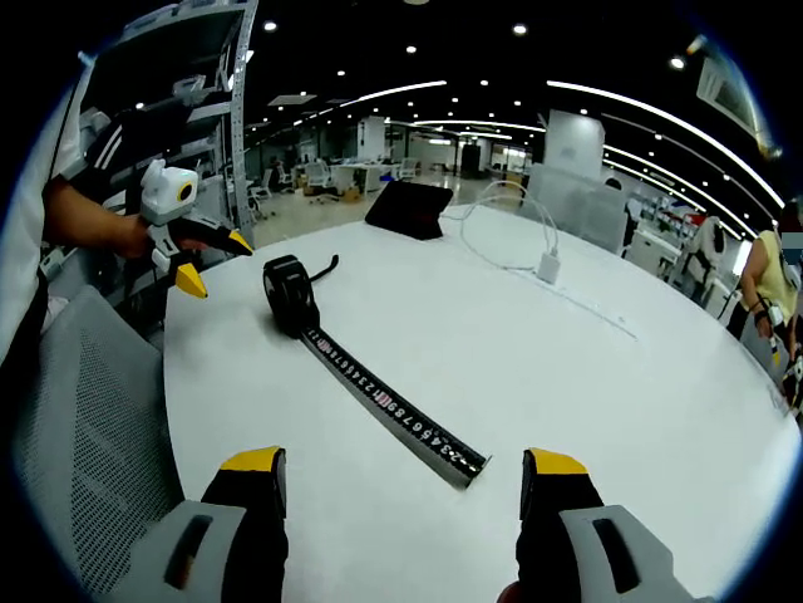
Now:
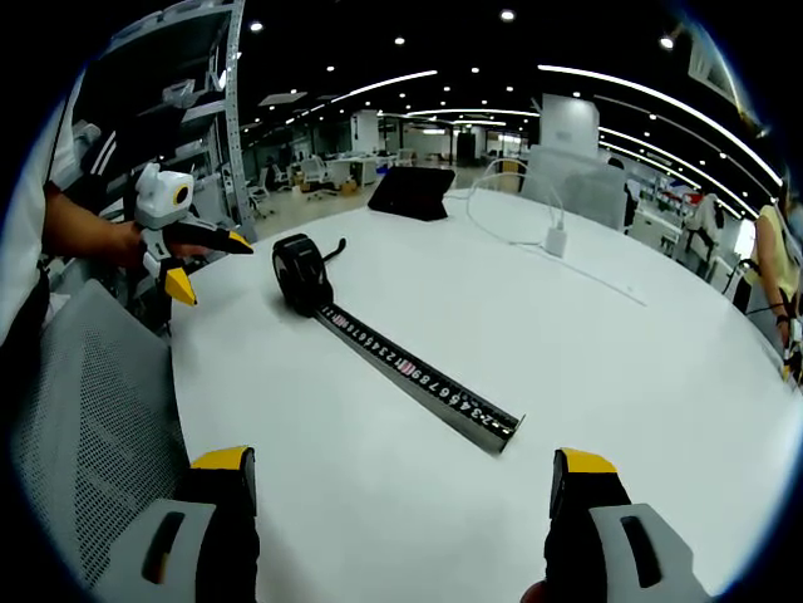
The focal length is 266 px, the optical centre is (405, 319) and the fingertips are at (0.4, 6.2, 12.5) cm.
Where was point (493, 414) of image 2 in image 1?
[462, 451]
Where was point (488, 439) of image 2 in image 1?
[455, 475]
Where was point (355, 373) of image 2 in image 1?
[335, 399]
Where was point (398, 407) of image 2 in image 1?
[373, 436]
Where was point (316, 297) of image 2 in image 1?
[303, 319]
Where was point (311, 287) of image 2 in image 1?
[298, 310]
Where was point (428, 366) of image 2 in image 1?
[404, 399]
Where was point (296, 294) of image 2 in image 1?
[283, 316]
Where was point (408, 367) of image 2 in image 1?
[385, 399]
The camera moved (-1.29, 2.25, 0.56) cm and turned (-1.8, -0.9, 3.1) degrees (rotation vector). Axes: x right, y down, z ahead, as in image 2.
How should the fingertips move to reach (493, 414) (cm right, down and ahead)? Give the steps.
In image 1: (462, 451)
Lens distortion: too large to triangulate
Depth by eye ≈ 17.4 cm
Right of the camera ≈ 6.3 cm
Down from the camera ≈ 6.7 cm
From the fingertips = (right, down, depth) - fingertips = (6.3, 6.7, 17.4) - (0.4, 6.2, 12.5) = (5.9, 0.5, 4.9) cm
Would closing now pinch that exact spot? no
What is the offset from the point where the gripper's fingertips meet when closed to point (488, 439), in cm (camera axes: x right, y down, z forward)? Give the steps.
In image 1: (455, 475)
Lens distortion: noticeable, but triangulation still works here
Without the rotation = (455, 475) rotated by (1.8, 0.9, -3.1) degrees = (466, 461)
Parallax in x = 466 - 488 = -22 px
Pixels from centre = 466 - 405 = 61 px
Depth = (focal length · move right - pixels from centre · move ahead) / parallax = (266 · (-1.29) - 61 · 0.56) / (-22) = (-343.14 - 34.16) / (-22) = -377.3 / (-22) = 17.2 cm
Right of the camera ≈ 6.0 cm
Down from the camera ≈ 8.5 cm
From the fingertips = (right, down, depth) - fingertips = (6.0, 8.5, 17.2) - (0.4, 6.2, 12.5) = (5.6, 2.3, 4.7) cm
Would closing now pinch that exact spot? no
